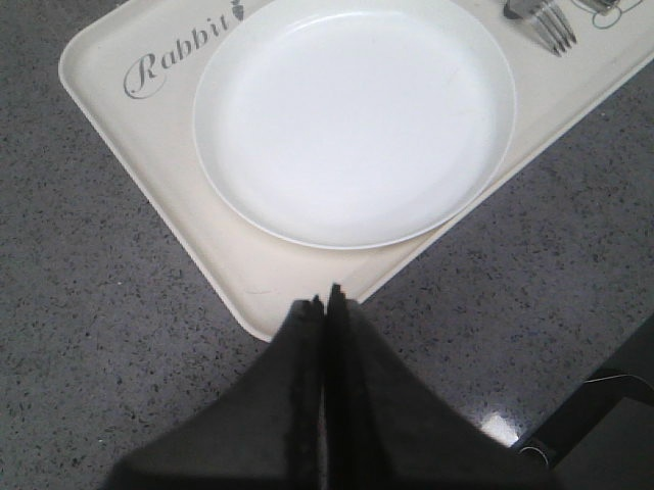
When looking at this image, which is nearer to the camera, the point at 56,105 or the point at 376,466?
the point at 376,466

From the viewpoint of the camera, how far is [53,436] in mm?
256

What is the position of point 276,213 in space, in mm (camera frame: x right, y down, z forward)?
(-30, -5, 288)

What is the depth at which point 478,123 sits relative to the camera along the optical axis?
0.295 meters

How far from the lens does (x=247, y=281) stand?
0.907 feet

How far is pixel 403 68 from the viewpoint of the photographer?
0.320m

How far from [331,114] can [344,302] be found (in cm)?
21.6

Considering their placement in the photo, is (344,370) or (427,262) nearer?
(344,370)

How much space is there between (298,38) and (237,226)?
0.455ft

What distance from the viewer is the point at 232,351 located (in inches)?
10.38

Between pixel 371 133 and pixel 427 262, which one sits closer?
pixel 427 262

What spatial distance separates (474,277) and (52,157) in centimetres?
27.2

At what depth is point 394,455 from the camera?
0.061m

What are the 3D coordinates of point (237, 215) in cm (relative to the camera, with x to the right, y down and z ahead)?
(-5.3, -0.4, 29.3)

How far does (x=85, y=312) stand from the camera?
0.281 metres

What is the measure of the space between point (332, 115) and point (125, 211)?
0.139 metres

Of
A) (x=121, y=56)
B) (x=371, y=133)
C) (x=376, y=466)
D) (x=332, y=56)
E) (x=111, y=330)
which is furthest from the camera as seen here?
(x=121, y=56)

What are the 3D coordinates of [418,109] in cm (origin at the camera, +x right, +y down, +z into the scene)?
(5.5, -6.9, 30.6)

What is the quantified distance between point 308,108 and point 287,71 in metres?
0.033

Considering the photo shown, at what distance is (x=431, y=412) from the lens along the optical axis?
7.3 cm

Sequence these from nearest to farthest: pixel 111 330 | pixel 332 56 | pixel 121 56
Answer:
pixel 111 330 → pixel 332 56 → pixel 121 56

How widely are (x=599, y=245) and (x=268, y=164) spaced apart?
189mm

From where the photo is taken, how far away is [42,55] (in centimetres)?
36.5
